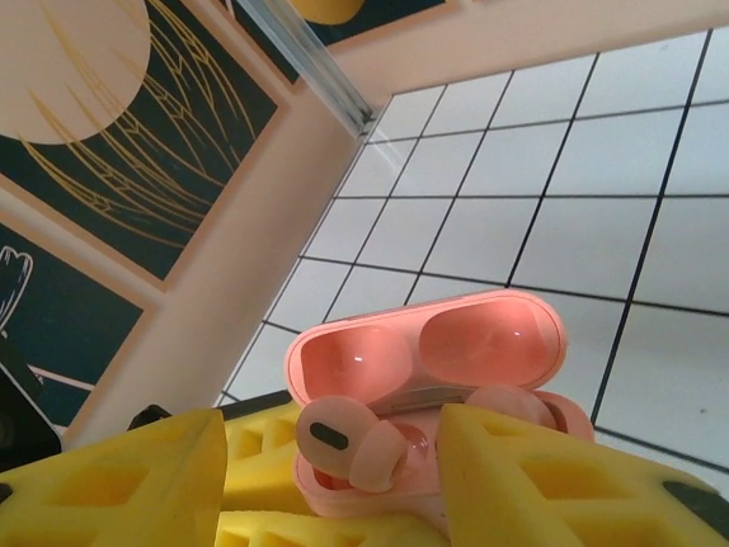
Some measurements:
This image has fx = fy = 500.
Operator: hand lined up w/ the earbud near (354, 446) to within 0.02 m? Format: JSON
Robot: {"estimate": true}
